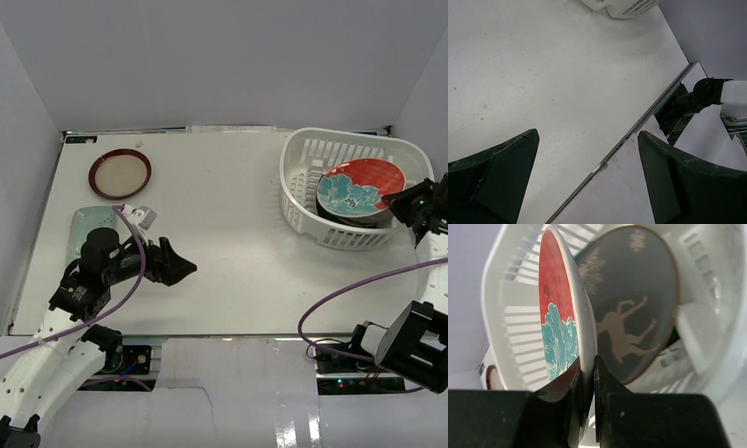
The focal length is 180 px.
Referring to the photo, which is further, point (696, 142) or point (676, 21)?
point (676, 21)

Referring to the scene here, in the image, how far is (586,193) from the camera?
1.108ft

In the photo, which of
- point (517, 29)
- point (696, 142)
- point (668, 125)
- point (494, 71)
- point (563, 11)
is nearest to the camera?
point (494, 71)

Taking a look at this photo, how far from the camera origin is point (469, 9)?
0.290 metres

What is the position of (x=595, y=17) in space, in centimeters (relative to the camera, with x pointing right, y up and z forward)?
(0.4, 23.6, 44.6)

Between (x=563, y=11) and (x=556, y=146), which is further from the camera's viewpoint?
(x=563, y=11)

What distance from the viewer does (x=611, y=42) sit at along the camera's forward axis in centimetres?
46.2

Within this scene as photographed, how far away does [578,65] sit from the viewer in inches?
15.35

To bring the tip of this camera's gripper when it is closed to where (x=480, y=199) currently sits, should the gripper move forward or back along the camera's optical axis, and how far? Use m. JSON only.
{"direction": "back", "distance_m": 0.073}

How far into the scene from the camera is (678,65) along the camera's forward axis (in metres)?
0.626

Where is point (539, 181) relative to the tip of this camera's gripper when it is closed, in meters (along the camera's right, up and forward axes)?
(-0.083, -0.093, 0.147)

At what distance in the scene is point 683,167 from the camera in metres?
0.074

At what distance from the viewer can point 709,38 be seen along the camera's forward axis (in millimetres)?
642

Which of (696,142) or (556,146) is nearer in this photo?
(556,146)

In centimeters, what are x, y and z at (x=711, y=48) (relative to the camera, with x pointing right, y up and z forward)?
(42.3, 23.8, 65.4)

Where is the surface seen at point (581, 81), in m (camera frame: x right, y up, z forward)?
(-0.026, 0.069, 0.385)

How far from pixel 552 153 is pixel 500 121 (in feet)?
0.327

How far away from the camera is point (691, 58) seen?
2.346 ft

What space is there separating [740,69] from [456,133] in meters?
0.825

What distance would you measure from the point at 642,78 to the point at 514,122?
0.350 m

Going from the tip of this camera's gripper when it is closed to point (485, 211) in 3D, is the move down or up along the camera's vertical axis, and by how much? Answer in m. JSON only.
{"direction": "down", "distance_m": 0.027}

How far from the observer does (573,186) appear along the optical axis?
32.7cm

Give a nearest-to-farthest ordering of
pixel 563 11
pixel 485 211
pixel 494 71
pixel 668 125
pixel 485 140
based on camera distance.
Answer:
pixel 485 211 → pixel 485 140 → pixel 494 71 → pixel 563 11 → pixel 668 125

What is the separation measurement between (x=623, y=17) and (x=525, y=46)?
28.7 cm

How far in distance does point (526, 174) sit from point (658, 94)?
47.3cm

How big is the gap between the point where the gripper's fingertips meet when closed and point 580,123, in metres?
0.214

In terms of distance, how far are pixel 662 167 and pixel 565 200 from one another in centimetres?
26.8
